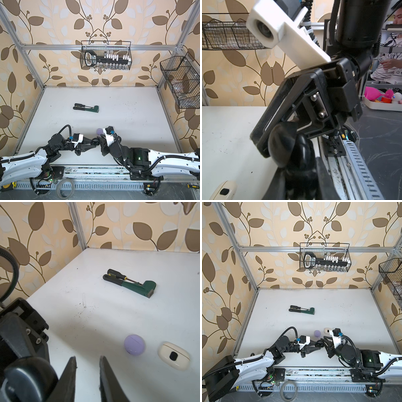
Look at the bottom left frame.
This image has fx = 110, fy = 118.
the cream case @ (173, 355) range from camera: 10.7 in.
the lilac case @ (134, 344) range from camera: 12.5 in.
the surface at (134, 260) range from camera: 23.2 in.
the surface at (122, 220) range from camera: 24.3 in.
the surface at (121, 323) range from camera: 14.5 in.
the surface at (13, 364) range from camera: 2.8 in.
